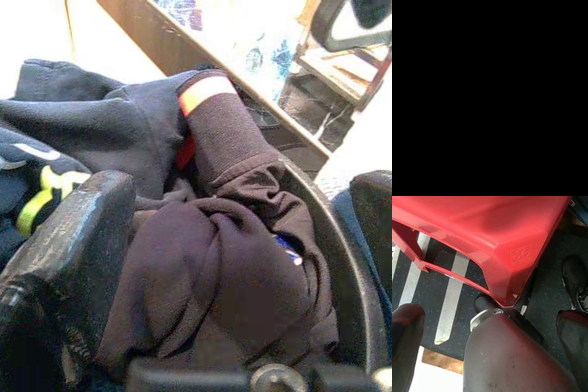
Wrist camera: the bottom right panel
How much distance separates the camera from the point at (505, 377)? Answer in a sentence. The camera sees the point at (505, 377) at a depth of 0.117 m.
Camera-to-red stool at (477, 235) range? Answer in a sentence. The camera is separated from the red stool at (477, 235) by 0.187 m.
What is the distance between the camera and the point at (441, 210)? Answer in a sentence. From the look of it, the point at (441, 210) is 0.186 m from the camera.
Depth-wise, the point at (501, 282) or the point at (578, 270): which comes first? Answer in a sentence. Measured from the camera, the closer of the point at (501, 282) and the point at (578, 270) is the point at (501, 282).
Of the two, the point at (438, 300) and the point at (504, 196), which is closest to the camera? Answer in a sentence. From the camera's viewpoint, the closer of the point at (438, 300) and the point at (504, 196) is the point at (504, 196).
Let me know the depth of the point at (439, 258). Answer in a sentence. From the lens, the point at (439, 258) is about 0.604 m away.
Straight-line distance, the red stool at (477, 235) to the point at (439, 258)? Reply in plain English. Straight-line distance, the red stool at (477, 235) to the point at (439, 258): 0.444 m.
